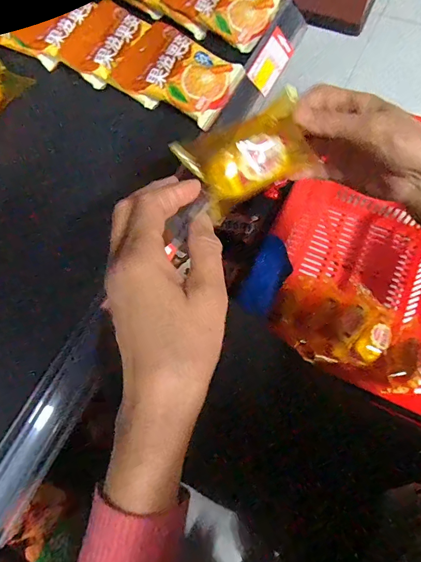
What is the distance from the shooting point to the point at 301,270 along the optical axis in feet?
2.492

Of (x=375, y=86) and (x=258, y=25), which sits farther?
(x=375, y=86)

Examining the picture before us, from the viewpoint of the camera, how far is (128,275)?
20.6 centimetres

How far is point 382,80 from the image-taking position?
99.3 centimetres

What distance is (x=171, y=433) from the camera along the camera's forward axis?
202mm

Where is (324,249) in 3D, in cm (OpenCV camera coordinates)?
(24.5, -6.7, 78.0)

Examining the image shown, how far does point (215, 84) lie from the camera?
41.0 centimetres

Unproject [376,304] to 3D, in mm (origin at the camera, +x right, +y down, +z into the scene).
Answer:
(266, 37, 584)

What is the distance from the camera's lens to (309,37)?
106.4cm

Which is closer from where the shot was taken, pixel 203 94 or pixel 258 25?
pixel 203 94

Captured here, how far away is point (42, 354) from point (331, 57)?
1.110 meters

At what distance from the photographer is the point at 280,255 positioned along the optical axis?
551 millimetres

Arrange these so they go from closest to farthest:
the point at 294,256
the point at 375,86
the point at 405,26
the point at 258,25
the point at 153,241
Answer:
the point at 153,241, the point at 258,25, the point at 294,256, the point at 405,26, the point at 375,86

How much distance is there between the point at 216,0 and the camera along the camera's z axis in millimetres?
441

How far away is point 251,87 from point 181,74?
90 mm

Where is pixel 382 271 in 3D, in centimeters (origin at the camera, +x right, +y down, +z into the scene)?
(35.7, -2.0, 75.5)

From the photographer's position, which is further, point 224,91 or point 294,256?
point 294,256

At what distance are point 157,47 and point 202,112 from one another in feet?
0.332

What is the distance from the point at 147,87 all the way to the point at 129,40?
2.79 inches

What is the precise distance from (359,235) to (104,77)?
0.588 metres

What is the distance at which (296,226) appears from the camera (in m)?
0.779

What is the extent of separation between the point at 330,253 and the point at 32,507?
2.252 ft

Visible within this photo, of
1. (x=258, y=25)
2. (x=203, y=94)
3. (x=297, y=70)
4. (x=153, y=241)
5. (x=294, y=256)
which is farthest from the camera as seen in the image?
(x=297, y=70)
